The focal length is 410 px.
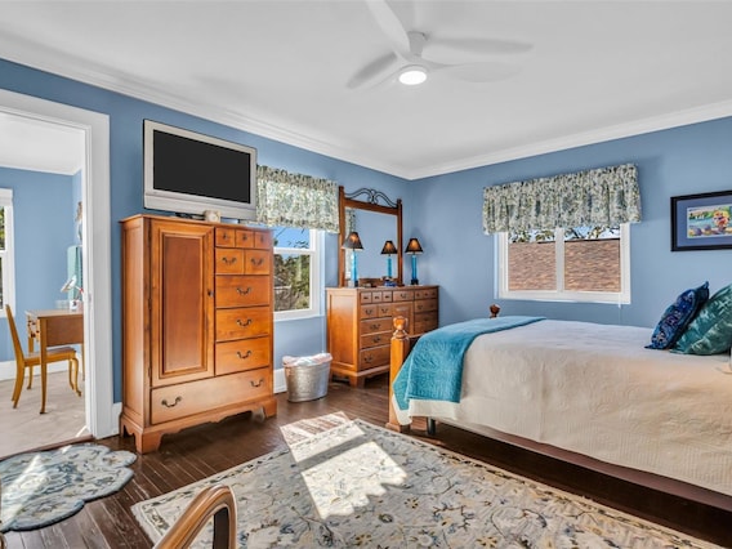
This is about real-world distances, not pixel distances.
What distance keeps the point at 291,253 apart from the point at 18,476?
2.69 metres

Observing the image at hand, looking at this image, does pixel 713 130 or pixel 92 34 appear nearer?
pixel 92 34

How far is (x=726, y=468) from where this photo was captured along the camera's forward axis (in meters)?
1.74

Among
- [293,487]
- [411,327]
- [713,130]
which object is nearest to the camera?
[293,487]

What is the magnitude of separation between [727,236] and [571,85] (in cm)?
187

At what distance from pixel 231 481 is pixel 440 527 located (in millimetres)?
1170

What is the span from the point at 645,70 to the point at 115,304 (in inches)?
163

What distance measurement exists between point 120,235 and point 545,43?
3.19 meters

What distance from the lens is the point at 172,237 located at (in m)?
2.79

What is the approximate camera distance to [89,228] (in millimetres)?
2895

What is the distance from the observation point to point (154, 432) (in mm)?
2681

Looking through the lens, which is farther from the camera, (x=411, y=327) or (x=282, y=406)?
(x=411, y=327)

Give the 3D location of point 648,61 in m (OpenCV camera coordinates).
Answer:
(1.90, -1.43, 2.69)

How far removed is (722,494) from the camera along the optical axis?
179 cm

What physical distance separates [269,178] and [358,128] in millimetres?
996

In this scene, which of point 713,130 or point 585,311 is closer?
point 713,130

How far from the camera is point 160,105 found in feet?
10.6

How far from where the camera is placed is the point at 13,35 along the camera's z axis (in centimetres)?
243

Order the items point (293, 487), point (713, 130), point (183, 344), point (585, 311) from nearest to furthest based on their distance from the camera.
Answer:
point (293, 487) → point (183, 344) → point (713, 130) → point (585, 311)

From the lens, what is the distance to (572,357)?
2220 millimetres

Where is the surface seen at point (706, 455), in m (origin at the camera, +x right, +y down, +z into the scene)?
(1.51, 0.80, 1.78)

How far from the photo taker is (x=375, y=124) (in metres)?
3.87

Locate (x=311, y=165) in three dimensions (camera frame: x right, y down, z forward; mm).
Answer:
(-587, -1170, 4359)
